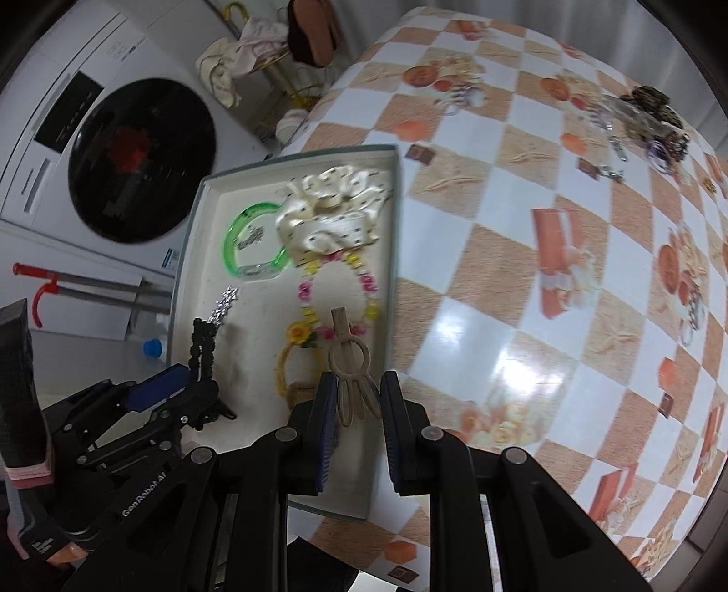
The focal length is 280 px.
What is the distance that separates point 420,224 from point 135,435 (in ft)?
0.80

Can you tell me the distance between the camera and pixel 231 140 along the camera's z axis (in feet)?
2.51

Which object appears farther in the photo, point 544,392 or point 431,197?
point 431,197

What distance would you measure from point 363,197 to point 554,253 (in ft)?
0.53

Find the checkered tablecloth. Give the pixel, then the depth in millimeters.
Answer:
[523, 273], 190 millimeters

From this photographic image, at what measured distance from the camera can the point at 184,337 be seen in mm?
245

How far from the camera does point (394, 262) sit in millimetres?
191

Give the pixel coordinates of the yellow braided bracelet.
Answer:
(291, 364)

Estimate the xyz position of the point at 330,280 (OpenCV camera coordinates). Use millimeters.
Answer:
(-21, -24, 223)

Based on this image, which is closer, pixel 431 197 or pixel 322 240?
pixel 322 240

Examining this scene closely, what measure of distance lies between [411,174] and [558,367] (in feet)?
0.67

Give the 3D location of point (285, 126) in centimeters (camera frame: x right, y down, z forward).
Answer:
(-21.3, -55.3, 69.2)

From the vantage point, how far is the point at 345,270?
221 millimetres

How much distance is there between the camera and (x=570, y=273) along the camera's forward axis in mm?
178

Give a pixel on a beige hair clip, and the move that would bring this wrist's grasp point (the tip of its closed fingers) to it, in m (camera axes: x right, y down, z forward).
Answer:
[351,364], offset (-0.004, -0.010, 0.005)

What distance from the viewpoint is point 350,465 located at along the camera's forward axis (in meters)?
0.20

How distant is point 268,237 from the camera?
0.804 feet

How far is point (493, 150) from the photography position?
0.683 ft

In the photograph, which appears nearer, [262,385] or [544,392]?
[544,392]

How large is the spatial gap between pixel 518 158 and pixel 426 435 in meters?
0.26
